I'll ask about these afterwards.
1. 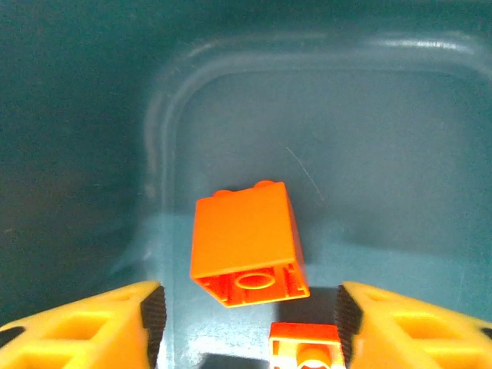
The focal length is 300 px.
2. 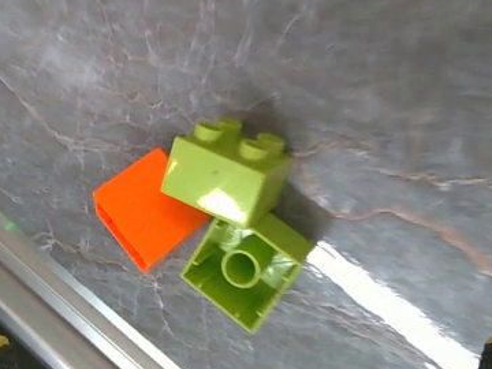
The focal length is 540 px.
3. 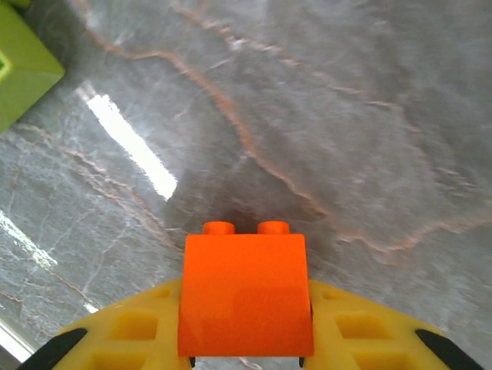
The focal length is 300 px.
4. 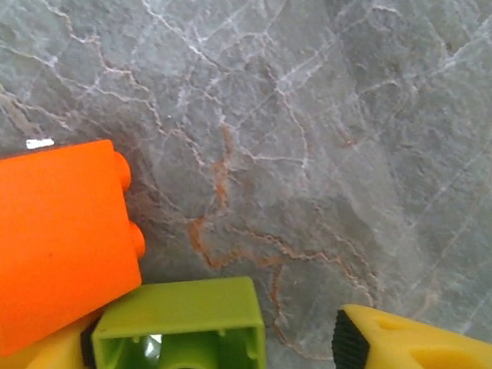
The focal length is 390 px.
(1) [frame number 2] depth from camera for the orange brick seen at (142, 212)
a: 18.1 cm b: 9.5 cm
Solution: a
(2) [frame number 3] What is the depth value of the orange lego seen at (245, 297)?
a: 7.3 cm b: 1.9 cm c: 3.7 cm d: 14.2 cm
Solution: a
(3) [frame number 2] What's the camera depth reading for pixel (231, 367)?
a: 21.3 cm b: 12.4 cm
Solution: a
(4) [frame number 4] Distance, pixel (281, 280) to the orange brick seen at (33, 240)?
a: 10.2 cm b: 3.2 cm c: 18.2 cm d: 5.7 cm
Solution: d
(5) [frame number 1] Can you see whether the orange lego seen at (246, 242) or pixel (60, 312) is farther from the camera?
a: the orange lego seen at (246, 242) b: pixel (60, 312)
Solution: a
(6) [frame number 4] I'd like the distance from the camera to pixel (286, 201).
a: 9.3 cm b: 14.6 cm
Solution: a
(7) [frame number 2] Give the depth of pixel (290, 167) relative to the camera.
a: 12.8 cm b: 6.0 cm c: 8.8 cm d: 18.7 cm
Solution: d
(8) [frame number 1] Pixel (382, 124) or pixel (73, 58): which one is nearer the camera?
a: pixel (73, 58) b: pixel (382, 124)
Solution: a
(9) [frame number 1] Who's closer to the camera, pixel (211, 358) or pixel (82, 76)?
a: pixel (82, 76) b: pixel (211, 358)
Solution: a
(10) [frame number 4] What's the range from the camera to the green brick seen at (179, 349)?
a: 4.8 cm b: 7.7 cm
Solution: b
